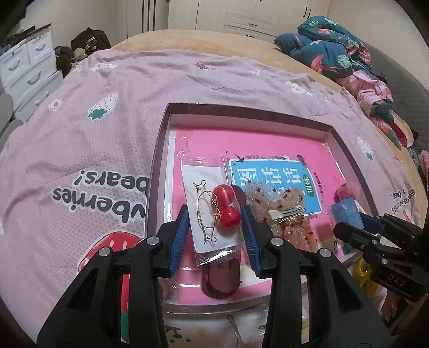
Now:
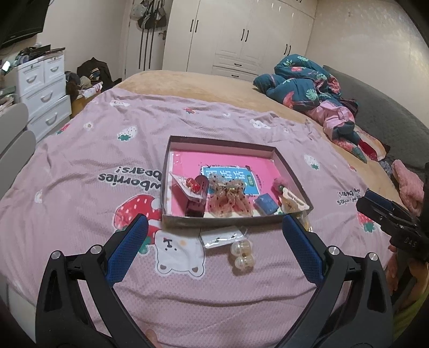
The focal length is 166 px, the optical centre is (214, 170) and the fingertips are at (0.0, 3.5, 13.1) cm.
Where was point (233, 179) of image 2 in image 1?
[287, 188]
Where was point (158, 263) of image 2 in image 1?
out of view
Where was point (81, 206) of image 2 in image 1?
[38, 250]
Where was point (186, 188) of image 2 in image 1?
[203, 221]
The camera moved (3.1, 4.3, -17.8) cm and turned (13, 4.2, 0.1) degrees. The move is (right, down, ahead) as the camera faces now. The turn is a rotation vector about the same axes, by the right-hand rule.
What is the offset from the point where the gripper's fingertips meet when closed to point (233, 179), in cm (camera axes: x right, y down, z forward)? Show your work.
In image 1: (287, 188)
Lens distortion: small
Corrected for the turn = (287, 188) rotated by (-13, -4.2, -0.1) degrees = (276, 227)
Shift in y = 227 - 179 = 48 px
Pixels from centre = 227 - 170 = 57 px
Depth = (focal length × move down - pixels from centre × move ahead) / shift = (166 × 4.3 - 57 × (-17.8)) / 48 = (713.8 - (-1014.6)) / 48 = 1728.4 / 48 = 36.0 cm
Right of the camera = (x - centre x) × depth / focal length = (233 - 214) × 36.0 / 166 = 4.1 cm
Down from the camera = (y - centre y) × depth / focal length = (179 - 170) × 36.0 / 166 = 2.0 cm
Offset = (right, down, depth) - fingertips = (4.1, 2.0, 36.0) - (0.0, 3.5, 13.1) = (4.1, -1.5, 22.9) cm
Would closing now pinch that exact spot? no
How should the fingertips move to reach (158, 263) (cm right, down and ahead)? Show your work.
In image 1: out of view, so can't triangulate
Estimated depth ≈ 20.1 cm
Right of the camera ≈ -8.0 cm
Down from the camera ≈ 13.4 cm
Offset = (right, down, depth) - fingertips = (-8.0, 13.4, 20.1) - (0.0, 3.5, 13.1) = (-8.0, 9.9, 7.0) cm
Would closing now pinch that exact spot? no
